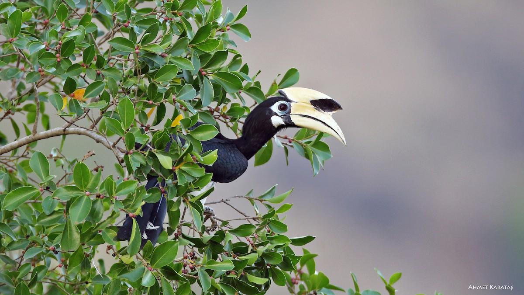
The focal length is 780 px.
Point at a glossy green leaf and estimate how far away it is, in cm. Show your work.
Pixel: (134, 239)
Edges: (132, 255), (136, 220)
Size in the image = sqrt((136 - 132)**2 + (255 - 220)**2) = 35 px
Real size ~ 6.0 cm
Depth = focal length * real size / size in the image = 780 * 6.0 / 35 = 133.7 cm
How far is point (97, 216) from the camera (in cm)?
134.3
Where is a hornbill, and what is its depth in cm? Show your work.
Pixel: (246, 147)
Edges: (117, 235), (325, 95)
Size in the image = sqrt((325 - 117)**2 + (235 - 95)**2) = 251 px
Real size ~ 59.1 cm
Depth = focal length * real size / size in the image = 780 * 59.1 / 251 = 183.7 cm
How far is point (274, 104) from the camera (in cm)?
186.9
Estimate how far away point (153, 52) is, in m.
1.484
